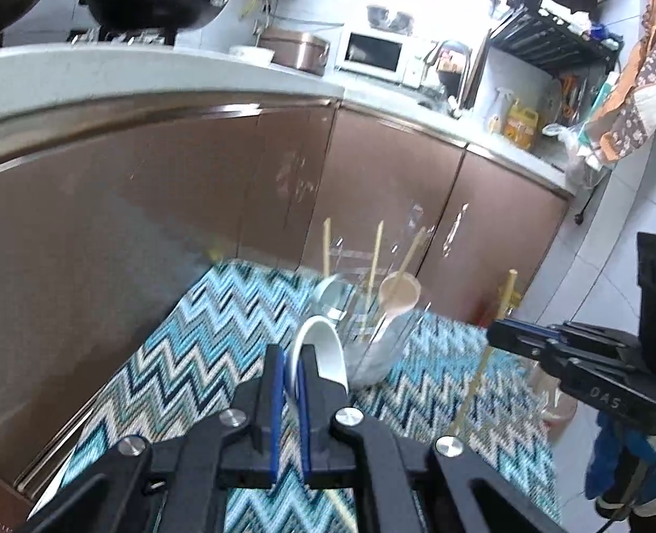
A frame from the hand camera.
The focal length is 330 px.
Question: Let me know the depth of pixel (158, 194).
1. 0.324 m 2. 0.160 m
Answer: 1

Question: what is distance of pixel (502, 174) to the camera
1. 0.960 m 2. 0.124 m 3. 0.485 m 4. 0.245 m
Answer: 1

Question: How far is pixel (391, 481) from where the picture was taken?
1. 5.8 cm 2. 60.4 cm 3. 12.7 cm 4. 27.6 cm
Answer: 1

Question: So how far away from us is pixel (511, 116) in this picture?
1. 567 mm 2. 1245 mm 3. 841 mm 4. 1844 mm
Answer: 2

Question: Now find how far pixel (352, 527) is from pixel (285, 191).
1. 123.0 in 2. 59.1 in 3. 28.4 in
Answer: 3

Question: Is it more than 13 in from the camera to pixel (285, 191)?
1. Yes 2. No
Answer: 1

